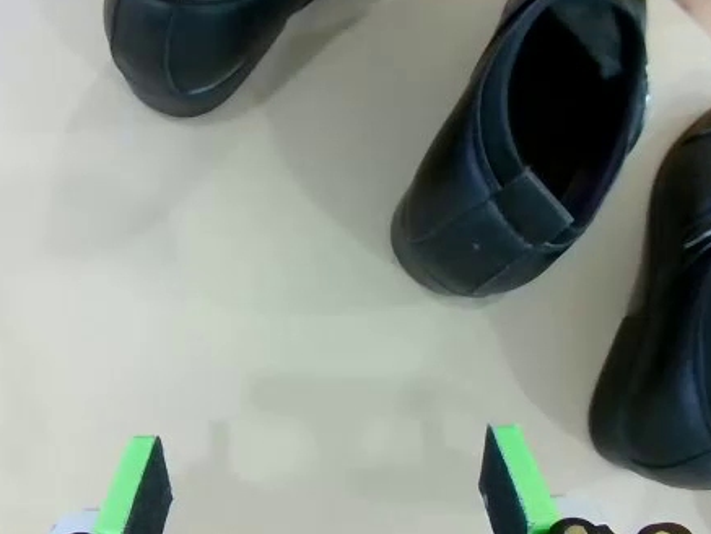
Input: distance camera the spot at pixel (467, 259)
No need to be exact.
Output: 22 cm.
Input: Would you say the spot at pixel (580, 521) sits under 4.5 cm away from the camera?
Output: No.
Input: Compute the depth difference, the spot at pixel (425, 18) minus the spot at pixel (435, 249). No need to be exact.
Output: 7 cm.
Input: Checking: how far is the spot at pixel (640, 485) from my camera right now? No need to be exact.
Output: 29 cm.
Input: camera to the spot at pixel (365, 442) distance pls
No need to be exact.
Output: 26 cm.
Input: So how far away from us is the spot at pixel (166, 192) in this picture? No need to be exact.
Output: 26 cm.
